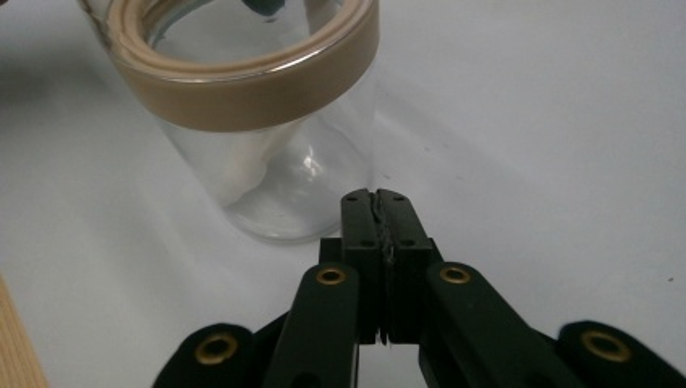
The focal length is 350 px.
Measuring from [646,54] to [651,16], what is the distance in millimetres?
41

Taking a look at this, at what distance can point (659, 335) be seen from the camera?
0.131 meters

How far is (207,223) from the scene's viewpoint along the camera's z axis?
0.547ft

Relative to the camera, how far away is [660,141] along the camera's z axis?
178mm

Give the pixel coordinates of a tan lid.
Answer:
[241,89]

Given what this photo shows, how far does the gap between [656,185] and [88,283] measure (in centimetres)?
26.4

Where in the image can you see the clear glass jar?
(267, 162)

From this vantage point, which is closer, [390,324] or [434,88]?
[390,324]

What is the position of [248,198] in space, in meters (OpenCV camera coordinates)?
(-0.046, 0.002, 0.172)

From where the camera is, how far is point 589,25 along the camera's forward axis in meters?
0.230

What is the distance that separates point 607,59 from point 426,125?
0.125m

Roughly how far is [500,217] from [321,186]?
8.5 centimetres

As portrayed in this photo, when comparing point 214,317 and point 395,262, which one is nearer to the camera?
point 395,262

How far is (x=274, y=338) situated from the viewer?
6.4 cm

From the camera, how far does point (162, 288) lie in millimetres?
151

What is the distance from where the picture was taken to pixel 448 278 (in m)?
0.068

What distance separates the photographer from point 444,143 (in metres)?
0.185

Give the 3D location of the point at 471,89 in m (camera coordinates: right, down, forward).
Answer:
(0.075, -0.060, 0.204)

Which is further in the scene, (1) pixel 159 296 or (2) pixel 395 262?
(1) pixel 159 296
